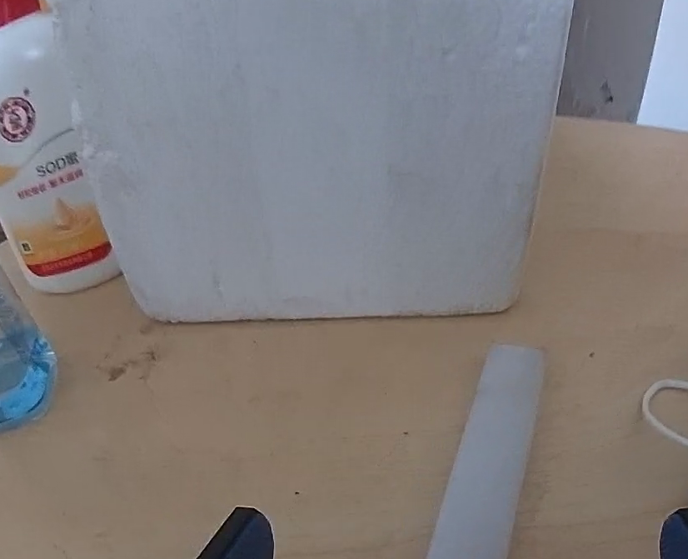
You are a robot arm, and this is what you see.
Q1. Work out how far the spot at pixel (511, 44) is from the camera's viewpoint.
A1. Roughly 136 mm from the viewpoint.

Q2. Tell me whether the spot at pixel (541, 298) is closer to the camera than the spot at pixel (406, 172). (yes/no)
A2. No.

Q3. Camera-to-spot at pixel (431, 3) range?
A3. I'd estimate 131 mm.

